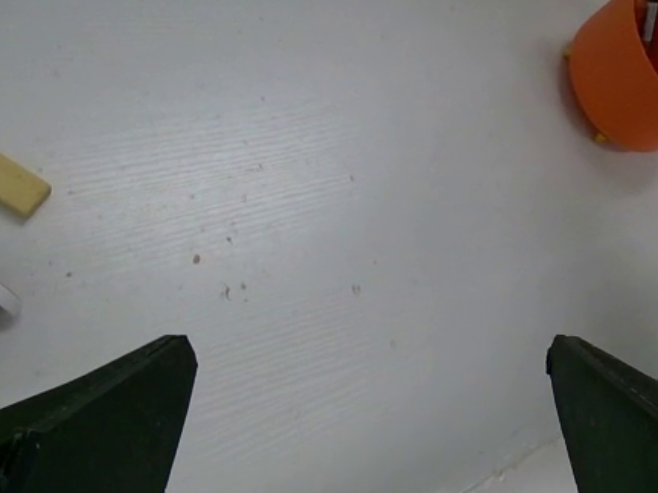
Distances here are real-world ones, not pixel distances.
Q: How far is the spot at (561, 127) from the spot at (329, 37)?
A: 0.233 m
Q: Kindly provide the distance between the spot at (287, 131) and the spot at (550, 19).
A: 0.323 m
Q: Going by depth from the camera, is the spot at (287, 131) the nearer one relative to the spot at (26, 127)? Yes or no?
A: no
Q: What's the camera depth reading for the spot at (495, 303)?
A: 0.455 m
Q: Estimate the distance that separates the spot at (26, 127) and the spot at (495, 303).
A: 0.334 m
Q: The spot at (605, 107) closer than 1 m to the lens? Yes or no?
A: yes
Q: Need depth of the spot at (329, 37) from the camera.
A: 0.463 m
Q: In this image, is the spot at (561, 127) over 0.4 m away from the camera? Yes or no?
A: yes
